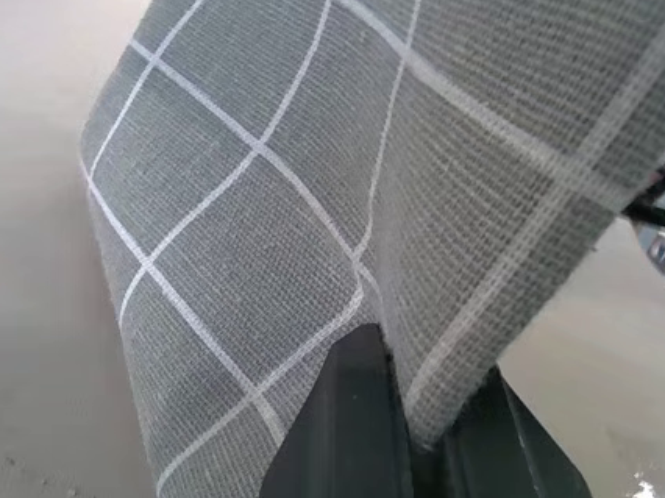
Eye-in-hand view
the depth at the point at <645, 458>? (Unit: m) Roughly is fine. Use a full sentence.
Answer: From where the picture was taken, the point at <645, 458> is about 0.16 metres away.
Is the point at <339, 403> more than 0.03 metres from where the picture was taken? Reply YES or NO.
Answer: YES.
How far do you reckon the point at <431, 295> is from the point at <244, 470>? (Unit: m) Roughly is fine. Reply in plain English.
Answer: Straight-line distance, the point at <431, 295> to the point at <244, 470>: 0.05 metres.
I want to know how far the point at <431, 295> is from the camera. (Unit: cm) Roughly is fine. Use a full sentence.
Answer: Measured from the camera, the point at <431, 295> is 7 centimetres away.
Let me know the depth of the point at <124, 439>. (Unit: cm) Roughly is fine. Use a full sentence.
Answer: The depth of the point at <124, 439> is 12 centimetres.
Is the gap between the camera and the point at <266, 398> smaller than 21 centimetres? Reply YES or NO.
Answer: YES.
